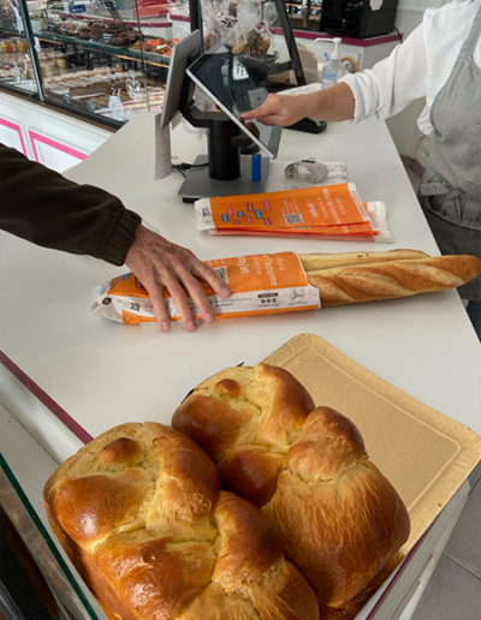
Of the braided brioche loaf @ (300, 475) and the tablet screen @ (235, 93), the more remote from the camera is the tablet screen.
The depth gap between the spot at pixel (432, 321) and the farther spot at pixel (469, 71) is 23.9cm.
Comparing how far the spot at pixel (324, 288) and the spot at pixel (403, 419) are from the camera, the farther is the spot at pixel (324, 288).
